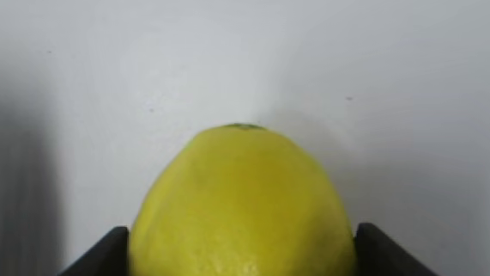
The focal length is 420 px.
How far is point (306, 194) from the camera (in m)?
0.098
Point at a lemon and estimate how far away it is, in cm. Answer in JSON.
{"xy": [243, 262], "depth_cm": 8.6}
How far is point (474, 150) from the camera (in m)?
0.138
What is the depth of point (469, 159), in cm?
13.9
